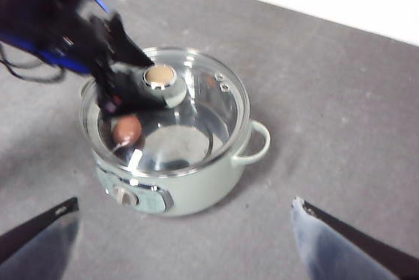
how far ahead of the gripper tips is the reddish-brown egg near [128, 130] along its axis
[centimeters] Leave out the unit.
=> 39.1
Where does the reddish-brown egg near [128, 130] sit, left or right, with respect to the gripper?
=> left
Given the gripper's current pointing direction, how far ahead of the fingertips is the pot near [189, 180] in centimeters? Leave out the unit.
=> 26.3
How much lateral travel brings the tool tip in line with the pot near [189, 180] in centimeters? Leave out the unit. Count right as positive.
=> 0.4
